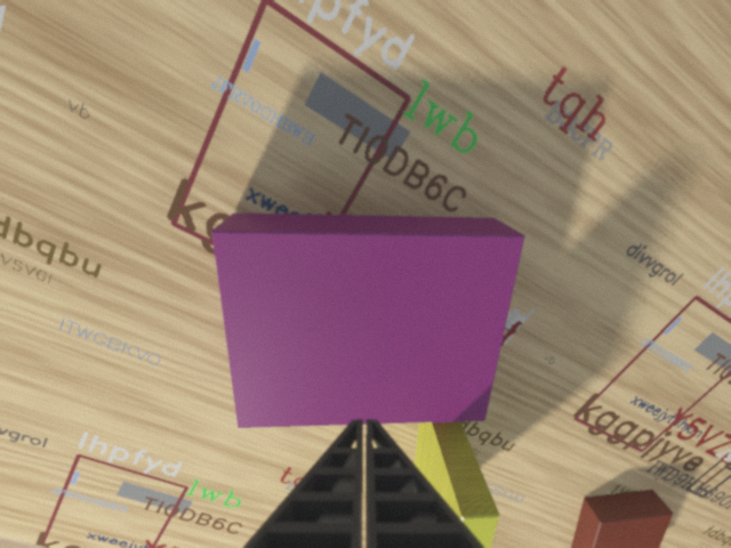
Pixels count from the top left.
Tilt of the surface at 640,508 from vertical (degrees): 0
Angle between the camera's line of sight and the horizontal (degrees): 67
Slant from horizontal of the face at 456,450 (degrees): 90
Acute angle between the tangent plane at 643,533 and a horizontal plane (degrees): 0
